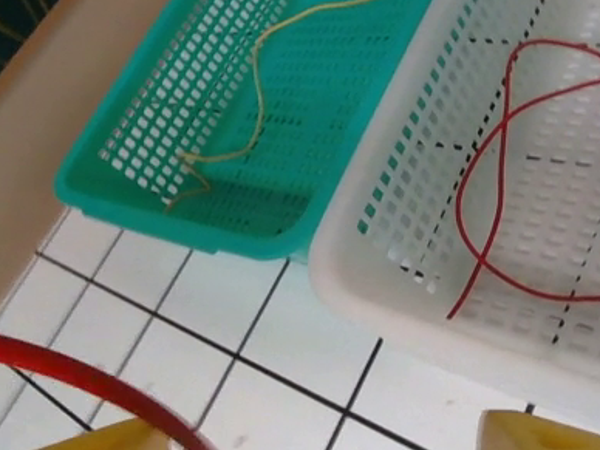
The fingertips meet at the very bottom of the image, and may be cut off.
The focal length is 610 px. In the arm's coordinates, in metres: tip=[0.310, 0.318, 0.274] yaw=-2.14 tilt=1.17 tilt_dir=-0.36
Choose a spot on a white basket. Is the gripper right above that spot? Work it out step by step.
White basket: pixel (432, 245)
Going straight down, the gripper lands: below the image
Offset right in the image ≈ -0.030 m
Offset up in the image ≈ 0.186 m
Image right, in the arm's axes = (cos(yaw), sin(yaw)) = (cos(-2.14), sin(-2.14)) = (-0.539, -0.842)
Image up, in the arm's axes = (-sin(yaw), cos(yaw)) = (0.842, -0.539)
Move = offset right · image right + offset up · image up = -0.030 · (-0.539, -0.842) + 0.186 · (0.842, -0.539) = (0.173, -0.075) m
Goal = tip + move = (0.310, 0.318) + (0.173, -0.075) = (0.483, 0.243) m
Length of the move = √(0.173² + (-0.075)²) = 0.189 m
Lined up (within 0.02 m)? 0.189 ≥ 0.02, so no
